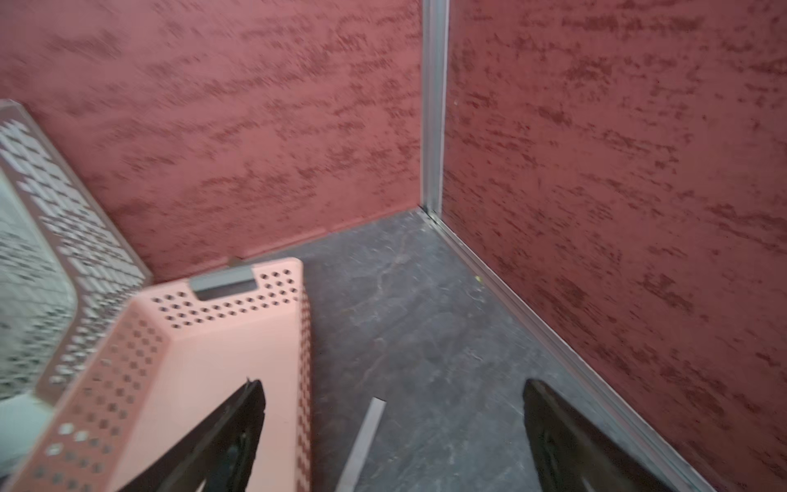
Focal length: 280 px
the grey strip near (366,434) offset from the jaw tips along pointing direction	11 centimetres
remaining end effector advance to the pink perforated basket near (230,298)	24 centimetres
the pink perforated basket near (230,298) side relative to gripper (left/right)	left
